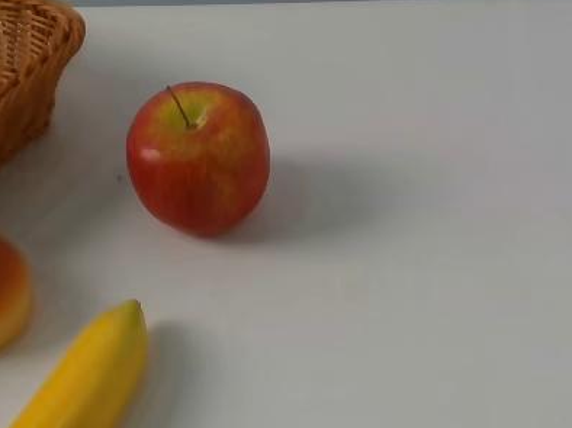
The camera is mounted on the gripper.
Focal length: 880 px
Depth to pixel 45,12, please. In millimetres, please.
561 millimetres.
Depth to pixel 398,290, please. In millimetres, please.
476 millimetres.
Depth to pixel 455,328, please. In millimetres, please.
459 millimetres.
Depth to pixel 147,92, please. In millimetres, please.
603 millimetres.
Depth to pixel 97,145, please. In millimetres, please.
565 millimetres.
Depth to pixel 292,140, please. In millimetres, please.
563 millimetres.
